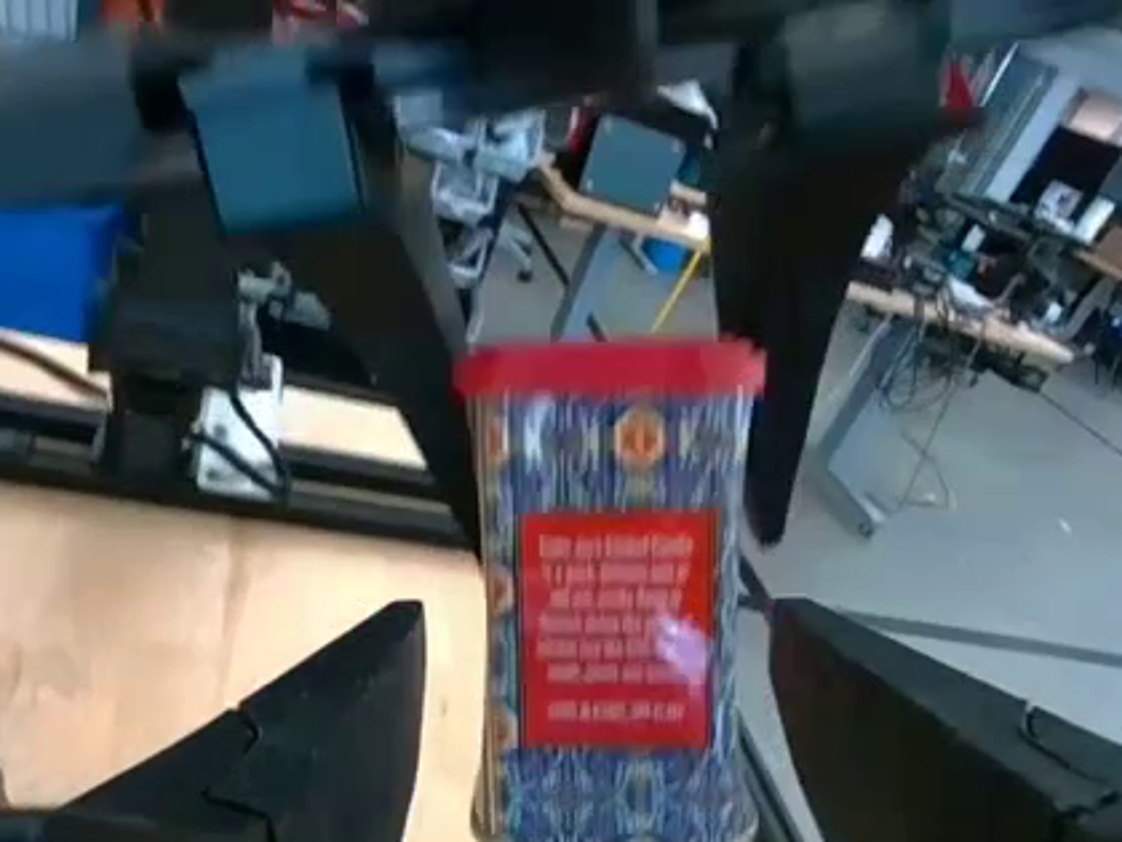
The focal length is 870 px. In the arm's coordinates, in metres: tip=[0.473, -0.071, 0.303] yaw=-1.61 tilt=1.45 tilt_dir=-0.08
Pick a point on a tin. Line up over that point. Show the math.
Tin: pixel (607, 589)
Where the gripper would land: below the image
Offset right in the image ≈ 0.005 m
Offset up in the image ≈ 0.017 m
Image right, in the arm's axes = (cos(yaw), sin(yaw)) = (cos(-1.61), sin(-1.61)) = (-0.039, -0.999)
Image up, in the arm's axes = (-sin(yaw), cos(yaw)) = (0.999, -0.039)
Move = offset right * image right + offset up * image up = 0.005 * (-0.039, -0.999) + 0.017 * (0.999, -0.039) = (0.017, -0.006) m
Target = tip + move = (0.473, -0.071) + (0.017, -0.006) = (0.490, -0.077) m
Length of the move = sqrt(0.017^2 + (-0.006)^2) = 0.018 m
Lined up before moving (within 0.02 m)? 0.018 < 0.02, so yes
